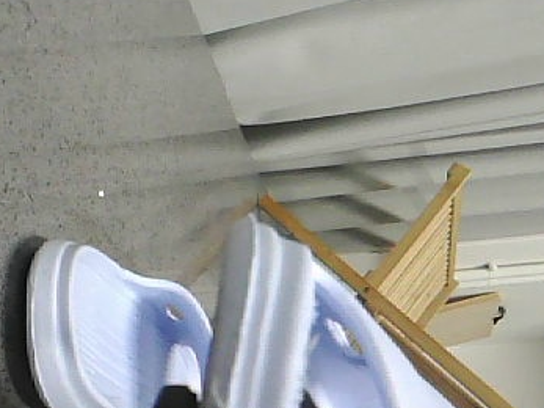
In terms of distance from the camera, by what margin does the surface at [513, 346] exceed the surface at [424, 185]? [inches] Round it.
Approx. 30 inches.
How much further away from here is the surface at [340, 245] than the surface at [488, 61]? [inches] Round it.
Approx. 19 inches.
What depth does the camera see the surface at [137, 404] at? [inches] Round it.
Approx. 15 inches.
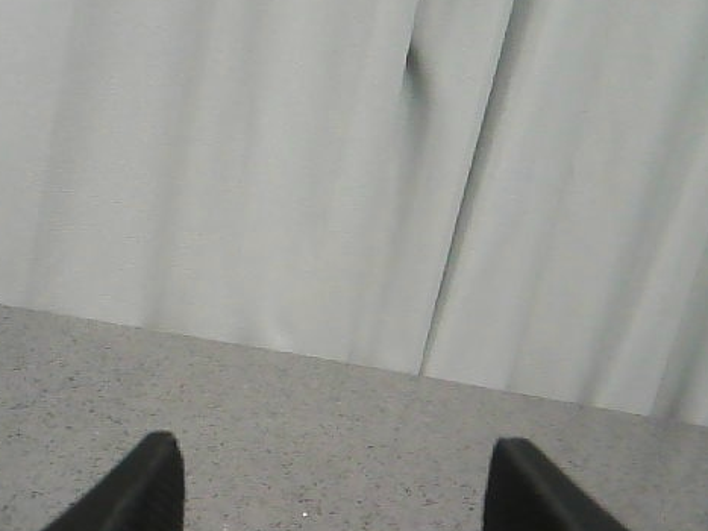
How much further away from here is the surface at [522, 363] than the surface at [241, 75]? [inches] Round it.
Approx. 6 inches.
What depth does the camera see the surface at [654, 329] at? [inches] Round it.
Approx. 30 inches.
